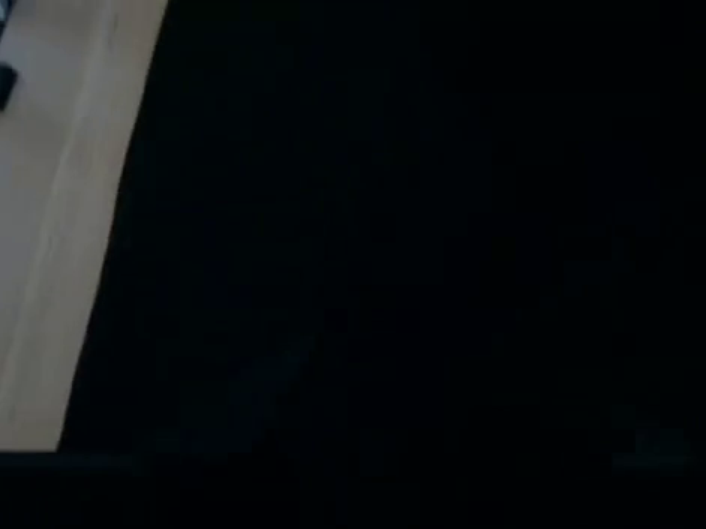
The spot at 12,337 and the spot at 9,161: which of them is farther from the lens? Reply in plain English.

Comparing the spot at 12,337 with the spot at 9,161, the object at greater depth is the spot at 9,161.

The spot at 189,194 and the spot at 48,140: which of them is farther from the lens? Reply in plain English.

Comparing the spot at 189,194 with the spot at 48,140, the object at greater depth is the spot at 48,140.

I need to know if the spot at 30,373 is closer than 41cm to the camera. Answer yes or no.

yes

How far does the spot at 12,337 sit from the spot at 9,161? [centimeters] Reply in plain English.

Going straight from the spot at 9,161 to the spot at 12,337 covers 8.9cm.

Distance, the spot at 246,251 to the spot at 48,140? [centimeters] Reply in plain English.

Straight-line distance, the spot at 246,251 to the spot at 48,140: 12.1cm.

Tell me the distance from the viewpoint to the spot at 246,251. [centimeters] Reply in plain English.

Measured from the camera, the spot at 246,251 is 16.9cm away.

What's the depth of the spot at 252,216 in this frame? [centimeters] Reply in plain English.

The distance from the camera to the spot at 252,216 is 17.5cm.

